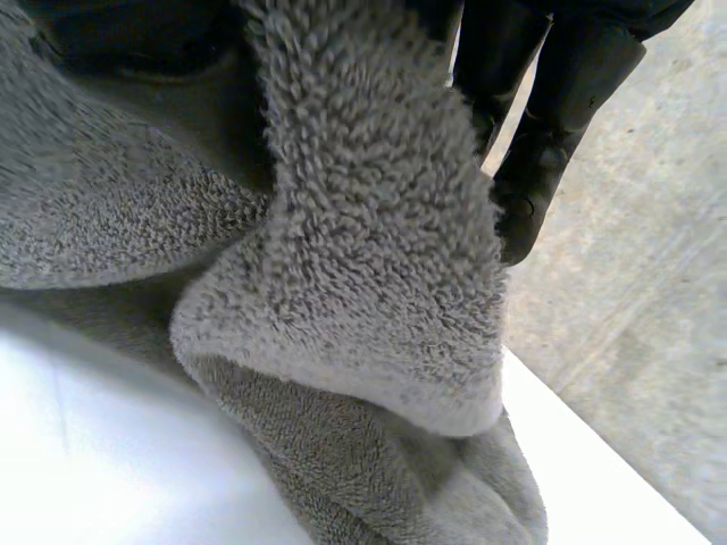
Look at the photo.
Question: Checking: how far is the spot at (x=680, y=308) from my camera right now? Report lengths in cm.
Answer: It's roughly 50.0 centimeters from the lens.

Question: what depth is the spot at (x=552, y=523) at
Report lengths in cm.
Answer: Maybe 33.6 centimeters.

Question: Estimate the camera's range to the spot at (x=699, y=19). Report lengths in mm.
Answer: About 514 millimeters from the camera.

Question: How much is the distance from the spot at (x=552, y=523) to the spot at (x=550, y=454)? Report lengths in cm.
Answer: Around 10.2 centimeters.

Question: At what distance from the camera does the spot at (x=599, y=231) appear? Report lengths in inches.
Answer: About 22.3 inches from the camera.

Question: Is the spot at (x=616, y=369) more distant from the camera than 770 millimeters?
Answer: no

